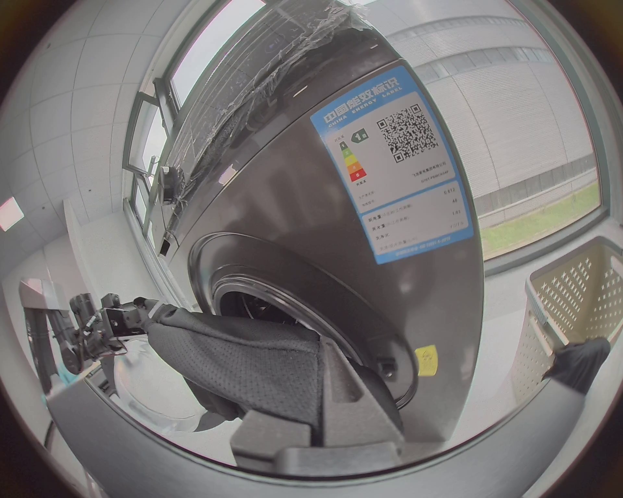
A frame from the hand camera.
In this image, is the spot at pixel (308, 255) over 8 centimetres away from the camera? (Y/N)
Y
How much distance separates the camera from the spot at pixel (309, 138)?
~9.7 centimetres
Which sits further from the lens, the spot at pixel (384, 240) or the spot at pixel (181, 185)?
the spot at pixel (181, 185)
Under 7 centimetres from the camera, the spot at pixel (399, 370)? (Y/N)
N
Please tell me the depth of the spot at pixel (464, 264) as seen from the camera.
~8.5 centimetres
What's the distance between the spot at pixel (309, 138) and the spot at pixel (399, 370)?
~23.5 centimetres
